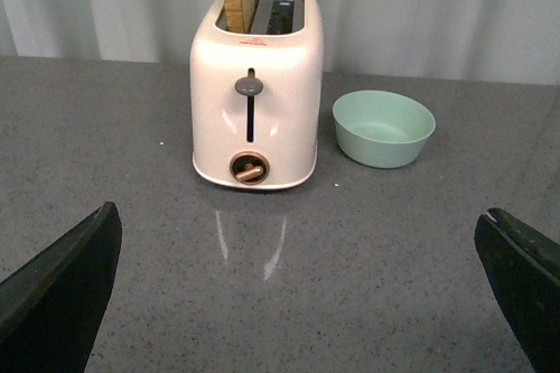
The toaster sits 11.3 inches from the gripper's fingertips.
